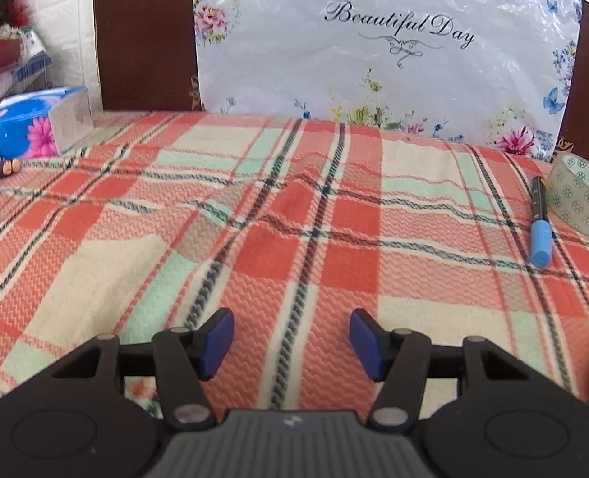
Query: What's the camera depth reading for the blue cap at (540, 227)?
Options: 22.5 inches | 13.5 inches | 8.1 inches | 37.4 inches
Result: 8.1 inches
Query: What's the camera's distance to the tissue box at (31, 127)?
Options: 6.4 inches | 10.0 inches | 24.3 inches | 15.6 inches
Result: 10.0 inches
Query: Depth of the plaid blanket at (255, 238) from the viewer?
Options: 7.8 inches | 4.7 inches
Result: 7.8 inches
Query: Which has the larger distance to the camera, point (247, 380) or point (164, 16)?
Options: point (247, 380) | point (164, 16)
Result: point (164, 16)
